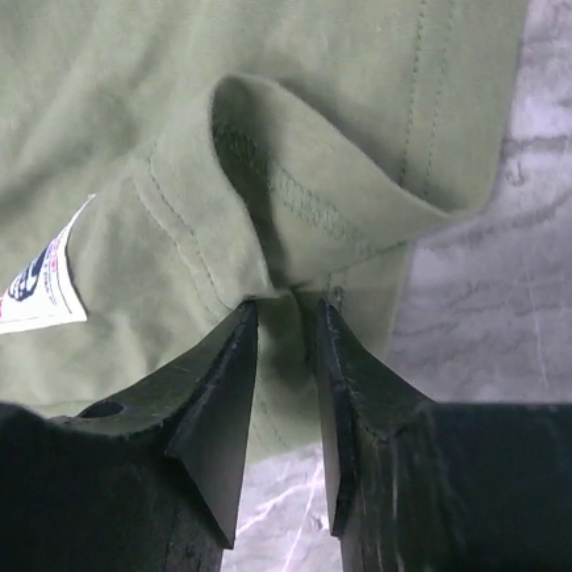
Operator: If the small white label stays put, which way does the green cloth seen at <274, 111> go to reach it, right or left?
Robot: left
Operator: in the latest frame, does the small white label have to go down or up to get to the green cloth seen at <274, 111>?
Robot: up
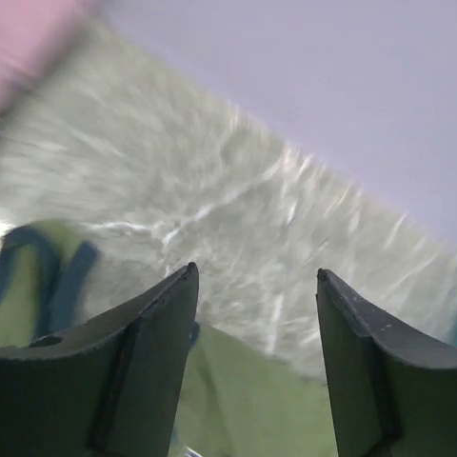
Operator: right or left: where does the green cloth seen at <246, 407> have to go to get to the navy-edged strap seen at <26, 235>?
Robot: left
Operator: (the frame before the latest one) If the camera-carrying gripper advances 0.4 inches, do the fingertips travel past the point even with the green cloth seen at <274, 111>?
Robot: no
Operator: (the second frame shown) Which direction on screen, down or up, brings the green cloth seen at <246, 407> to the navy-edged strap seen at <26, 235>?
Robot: up
